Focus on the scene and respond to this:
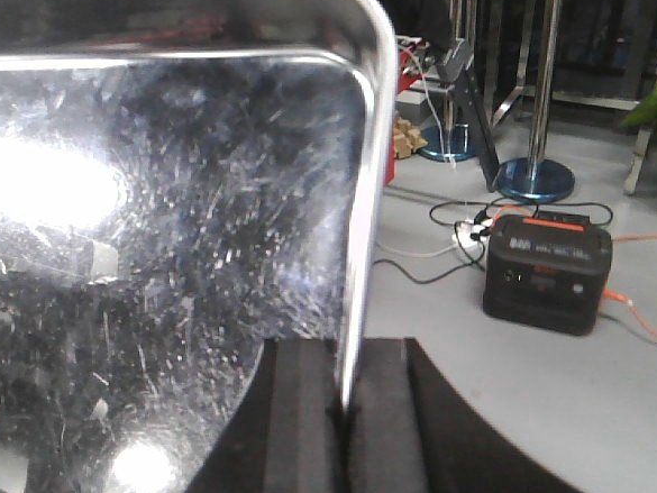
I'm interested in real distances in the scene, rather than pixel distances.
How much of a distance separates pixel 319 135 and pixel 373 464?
10.6cm

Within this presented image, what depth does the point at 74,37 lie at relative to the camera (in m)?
0.196

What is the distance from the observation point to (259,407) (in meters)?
0.099

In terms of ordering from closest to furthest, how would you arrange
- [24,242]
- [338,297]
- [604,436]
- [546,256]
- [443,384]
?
[443,384]
[338,297]
[24,242]
[604,436]
[546,256]

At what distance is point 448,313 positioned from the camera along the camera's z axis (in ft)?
5.243

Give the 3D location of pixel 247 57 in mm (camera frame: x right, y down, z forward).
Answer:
(-26, -62, 182)

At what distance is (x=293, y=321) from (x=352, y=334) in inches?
1.81

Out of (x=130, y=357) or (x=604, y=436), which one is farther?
(x=604, y=436)

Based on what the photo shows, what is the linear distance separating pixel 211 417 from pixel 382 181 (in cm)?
8.4

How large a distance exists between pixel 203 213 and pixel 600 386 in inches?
44.96

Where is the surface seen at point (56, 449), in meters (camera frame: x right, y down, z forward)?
(-0.084, 0.063, 0.178)

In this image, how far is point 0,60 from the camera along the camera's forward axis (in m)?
0.218

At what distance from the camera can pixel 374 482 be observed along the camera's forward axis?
0.286 ft

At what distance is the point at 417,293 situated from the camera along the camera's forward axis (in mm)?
1751

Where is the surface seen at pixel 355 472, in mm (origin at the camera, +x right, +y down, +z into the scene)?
(4, 36, 91)

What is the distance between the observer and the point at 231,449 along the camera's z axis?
87mm

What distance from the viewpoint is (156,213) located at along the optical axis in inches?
7.25

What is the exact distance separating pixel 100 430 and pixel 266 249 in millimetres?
75

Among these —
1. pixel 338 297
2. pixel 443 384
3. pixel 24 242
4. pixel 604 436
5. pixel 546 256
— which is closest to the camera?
pixel 443 384

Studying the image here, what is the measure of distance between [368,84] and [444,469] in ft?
0.386

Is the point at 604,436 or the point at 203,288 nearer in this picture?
the point at 203,288

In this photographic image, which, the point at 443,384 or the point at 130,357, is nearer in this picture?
the point at 443,384

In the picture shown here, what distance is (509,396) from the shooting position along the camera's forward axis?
125.3 cm
